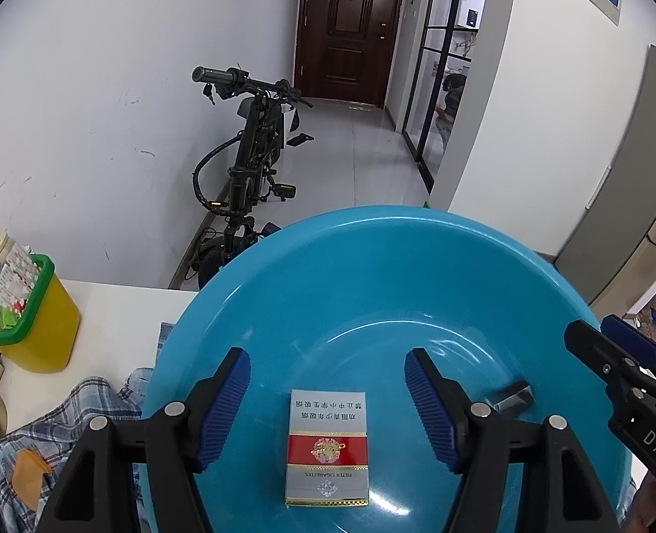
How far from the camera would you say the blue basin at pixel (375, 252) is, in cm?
Approximately 22.2 cm.
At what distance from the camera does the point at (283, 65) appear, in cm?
Roughly 240.0 cm.
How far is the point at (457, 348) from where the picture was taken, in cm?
23.5 cm.
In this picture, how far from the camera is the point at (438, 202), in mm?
I'd say 1500 mm.
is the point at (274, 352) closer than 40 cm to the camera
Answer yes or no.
yes
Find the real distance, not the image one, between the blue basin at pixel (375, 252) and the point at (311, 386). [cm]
~11.6 cm
